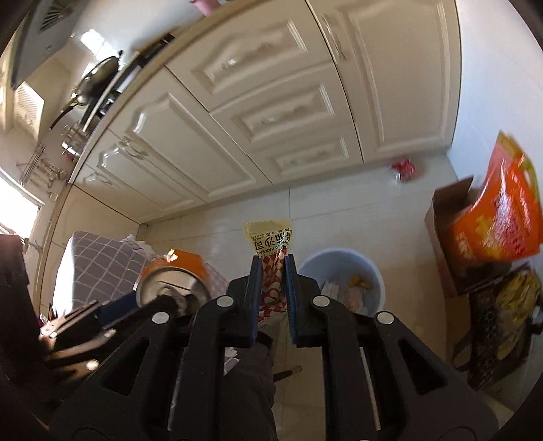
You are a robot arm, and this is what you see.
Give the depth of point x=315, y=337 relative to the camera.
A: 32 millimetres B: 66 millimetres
B
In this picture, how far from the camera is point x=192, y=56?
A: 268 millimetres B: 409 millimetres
B
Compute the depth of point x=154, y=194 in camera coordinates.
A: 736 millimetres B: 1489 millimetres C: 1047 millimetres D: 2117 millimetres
C
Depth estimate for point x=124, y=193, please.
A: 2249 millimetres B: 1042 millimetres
B
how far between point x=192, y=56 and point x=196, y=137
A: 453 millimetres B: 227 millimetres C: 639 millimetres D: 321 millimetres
D
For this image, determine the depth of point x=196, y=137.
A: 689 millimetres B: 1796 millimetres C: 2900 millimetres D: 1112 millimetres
A
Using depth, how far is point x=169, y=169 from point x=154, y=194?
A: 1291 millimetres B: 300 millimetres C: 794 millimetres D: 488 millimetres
B
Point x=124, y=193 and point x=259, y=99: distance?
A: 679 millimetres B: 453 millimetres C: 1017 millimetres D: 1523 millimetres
C
